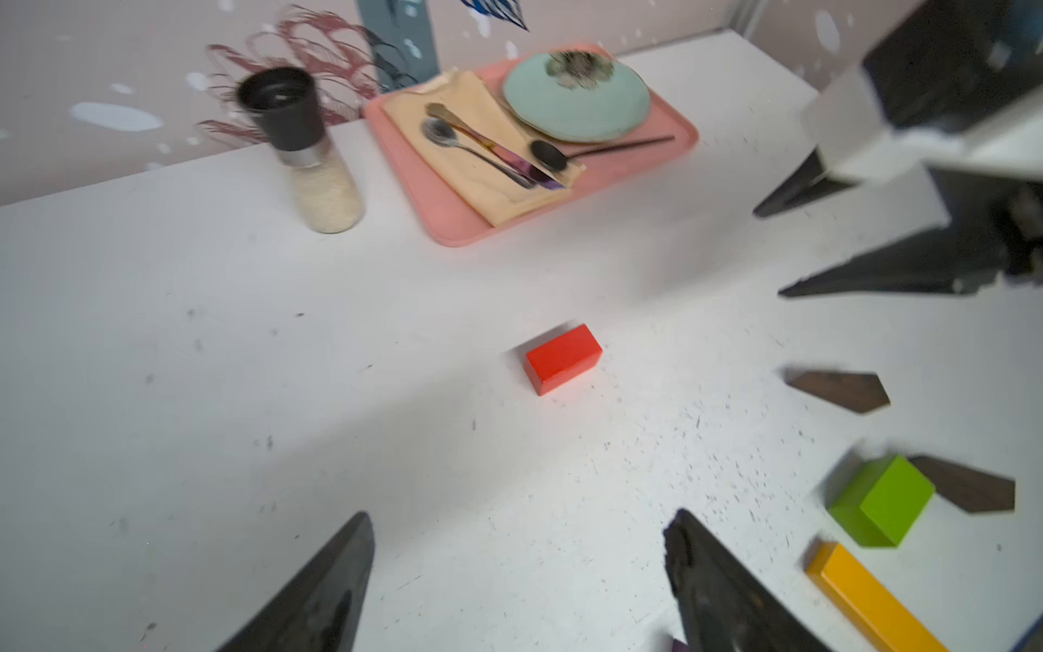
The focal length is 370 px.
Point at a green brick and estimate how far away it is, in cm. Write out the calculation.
Position in the image: (878, 508)
Opposite edges: (853, 538), (913, 465)
Span in pixels = √((913 − 853)² + (538 − 465)²) = 94 px
Actual span ≈ 6.8 cm
Depth = focal length × actual span ÷ span in pixels = 370 × 6.8 ÷ 94 = 26.8 cm
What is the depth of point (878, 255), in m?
0.177
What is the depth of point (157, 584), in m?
0.241
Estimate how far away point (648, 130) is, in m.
0.496
